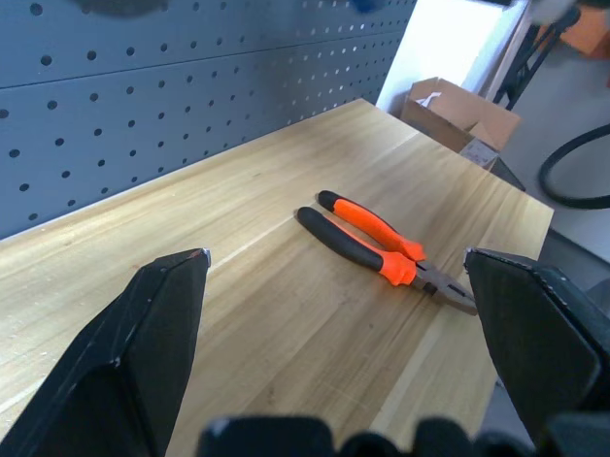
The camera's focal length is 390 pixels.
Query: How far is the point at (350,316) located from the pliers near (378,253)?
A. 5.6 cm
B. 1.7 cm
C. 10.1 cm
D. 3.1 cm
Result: A. 5.6 cm
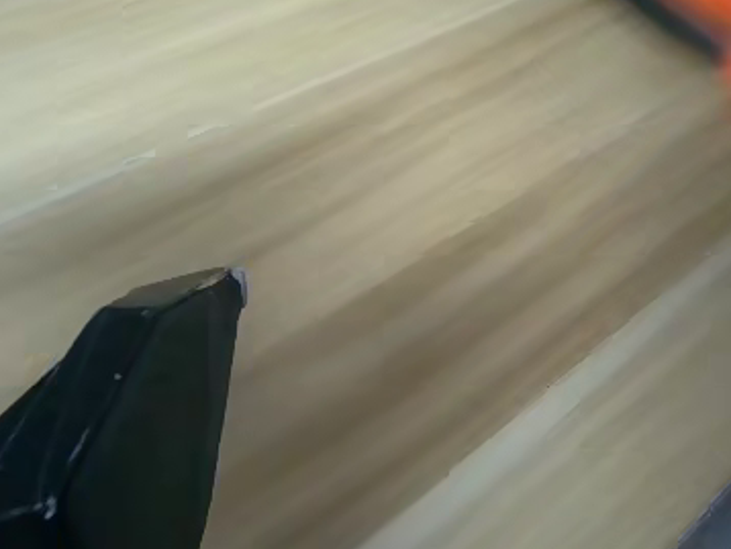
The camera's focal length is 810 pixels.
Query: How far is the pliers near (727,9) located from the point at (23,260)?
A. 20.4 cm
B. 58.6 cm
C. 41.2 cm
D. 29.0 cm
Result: D. 29.0 cm
